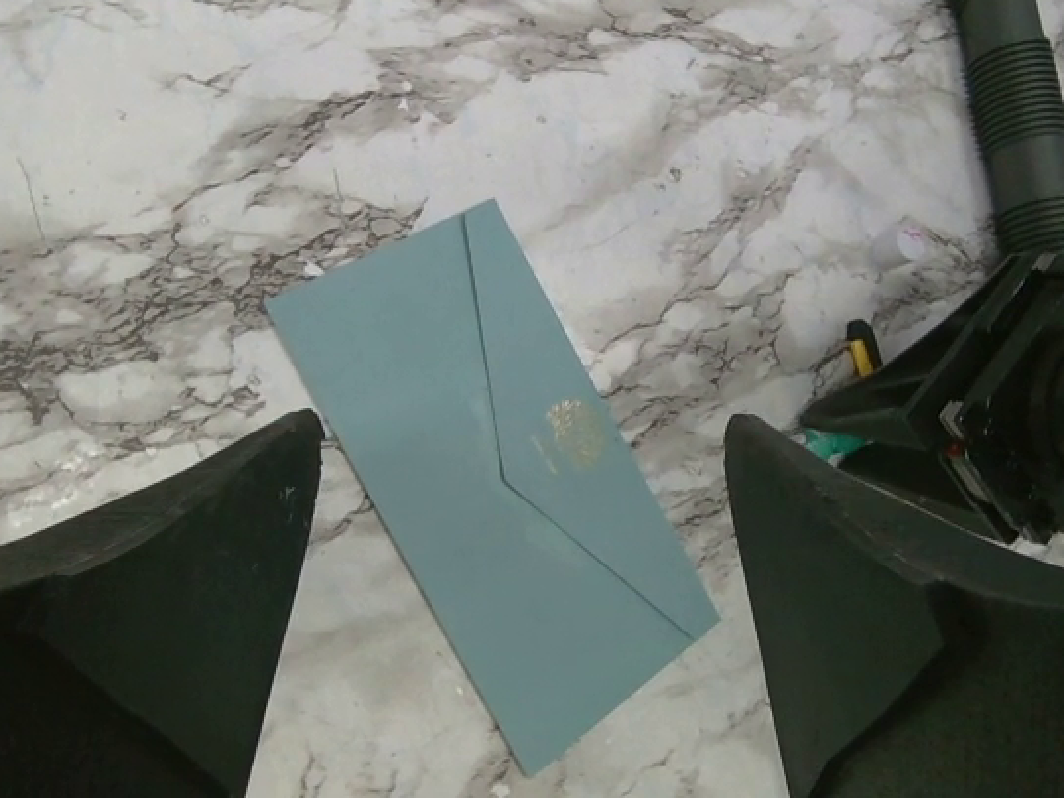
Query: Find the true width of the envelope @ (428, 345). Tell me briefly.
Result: About 10.8 cm, judging by the image.
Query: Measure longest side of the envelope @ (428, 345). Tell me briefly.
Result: Approximately 22.1 cm.
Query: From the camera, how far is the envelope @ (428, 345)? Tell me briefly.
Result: Around 32.9 cm.
